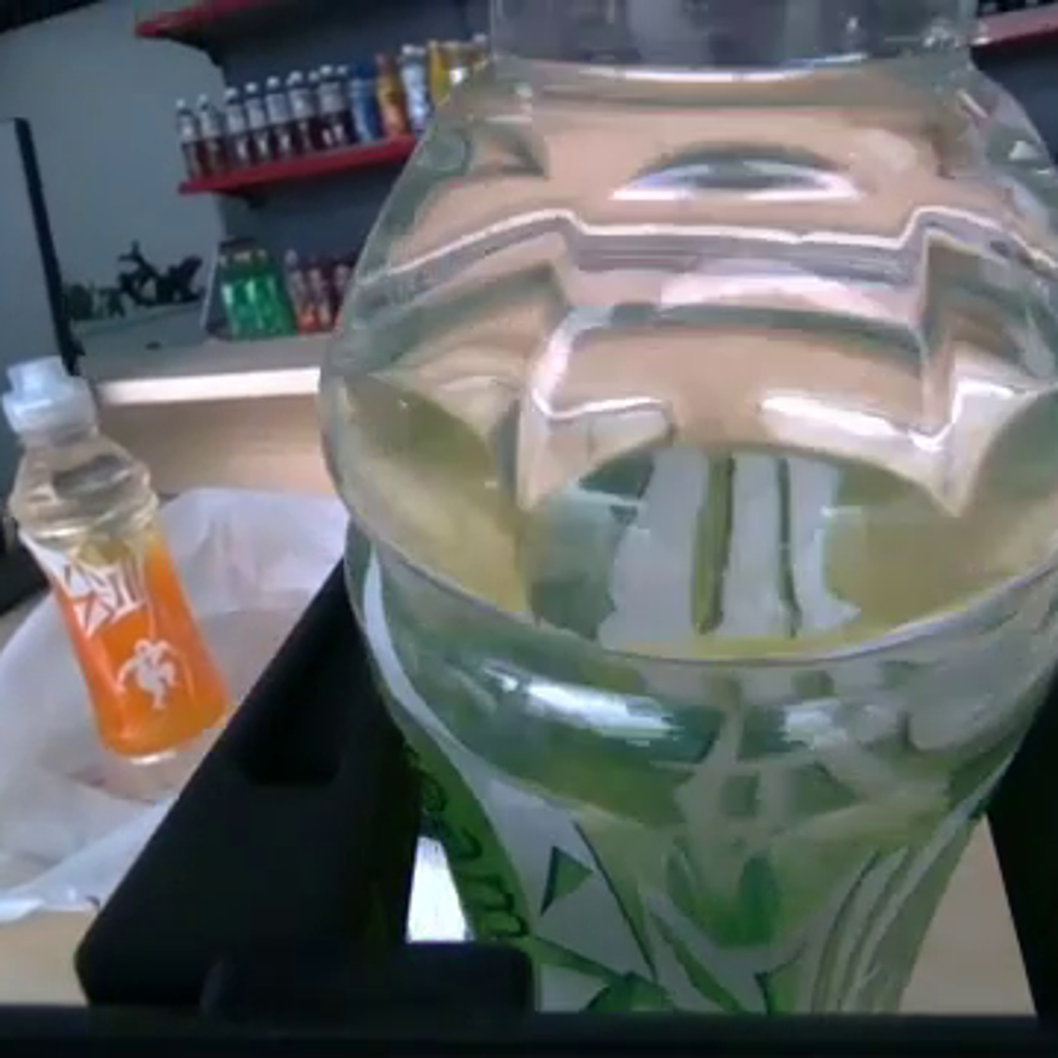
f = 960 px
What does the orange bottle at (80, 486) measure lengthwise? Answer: 0.226 meters
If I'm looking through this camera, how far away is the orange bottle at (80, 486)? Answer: 0.499 meters
